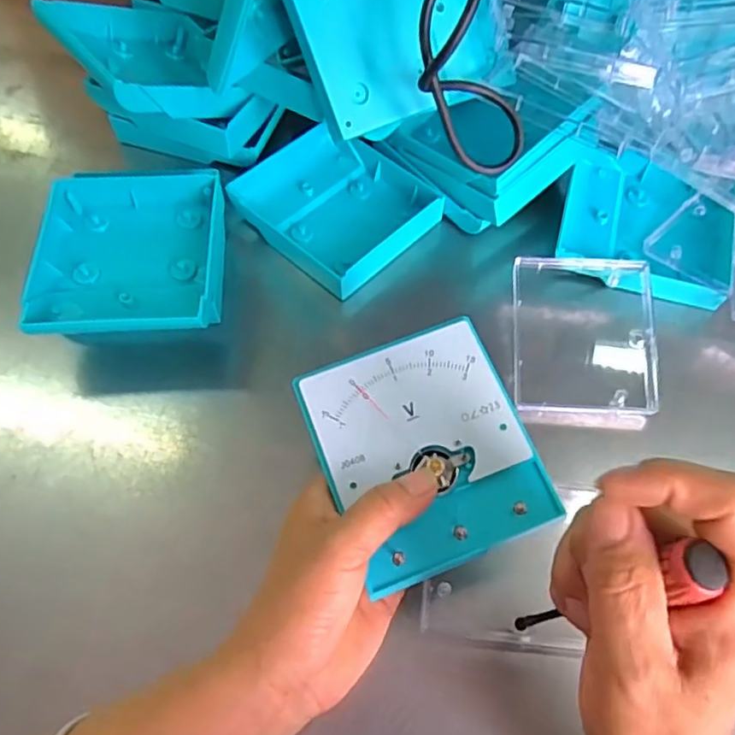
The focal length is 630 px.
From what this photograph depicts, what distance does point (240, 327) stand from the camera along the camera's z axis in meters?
0.42

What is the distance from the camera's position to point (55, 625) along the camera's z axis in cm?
32.3

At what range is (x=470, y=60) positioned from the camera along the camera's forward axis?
0.39 metres

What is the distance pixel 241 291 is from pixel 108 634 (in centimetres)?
22.3

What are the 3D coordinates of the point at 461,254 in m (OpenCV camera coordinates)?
(0.069, -0.082, 0.455)

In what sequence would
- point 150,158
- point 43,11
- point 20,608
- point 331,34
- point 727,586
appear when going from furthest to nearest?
point 150,158 → point 43,11 → point 331,34 → point 20,608 → point 727,586

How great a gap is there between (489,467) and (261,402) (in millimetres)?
159

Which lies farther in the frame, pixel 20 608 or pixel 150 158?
pixel 150 158

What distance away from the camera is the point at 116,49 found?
0.45 metres

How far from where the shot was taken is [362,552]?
26.4 centimetres

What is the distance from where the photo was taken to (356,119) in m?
0.38

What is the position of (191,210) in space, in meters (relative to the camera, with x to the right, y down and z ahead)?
(-0.114, -0.102, 0.415)

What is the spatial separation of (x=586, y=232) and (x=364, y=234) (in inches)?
6.11

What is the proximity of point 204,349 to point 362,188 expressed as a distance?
165 mm

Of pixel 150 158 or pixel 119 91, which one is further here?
pixel 150 158

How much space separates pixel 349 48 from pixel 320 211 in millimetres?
114

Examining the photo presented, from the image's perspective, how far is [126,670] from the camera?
1.060 ft

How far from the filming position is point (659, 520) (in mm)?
205

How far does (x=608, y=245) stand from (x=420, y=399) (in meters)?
0.21

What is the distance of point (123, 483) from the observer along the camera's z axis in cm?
35.1

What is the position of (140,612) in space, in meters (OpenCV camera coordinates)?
(-0.120, 0.130, 0.335)

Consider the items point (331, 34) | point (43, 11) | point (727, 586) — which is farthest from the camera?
point (43, 11)

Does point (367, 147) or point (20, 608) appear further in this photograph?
point (367, 147)
